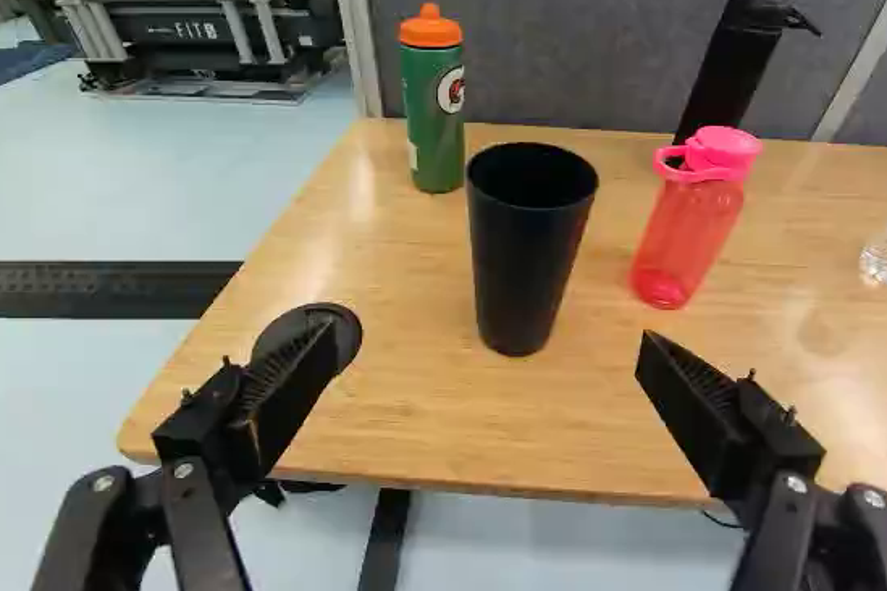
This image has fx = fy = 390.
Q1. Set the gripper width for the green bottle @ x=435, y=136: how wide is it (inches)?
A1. 2.9 in

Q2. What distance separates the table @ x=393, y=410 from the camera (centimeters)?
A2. 30.3 cm

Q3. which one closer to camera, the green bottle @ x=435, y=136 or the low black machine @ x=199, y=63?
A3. the green bottle

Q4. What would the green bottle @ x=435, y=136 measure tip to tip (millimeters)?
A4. 218 mm

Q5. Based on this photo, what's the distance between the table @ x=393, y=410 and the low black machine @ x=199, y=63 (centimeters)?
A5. 310.3 cm

